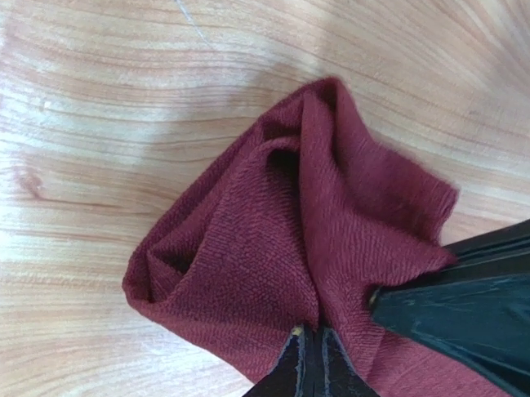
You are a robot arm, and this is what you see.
Query: I want to know the distance between the gripper fingertips and the cloth at (304, 224). Tell me briefly.
Result: Roughly 34 mm.
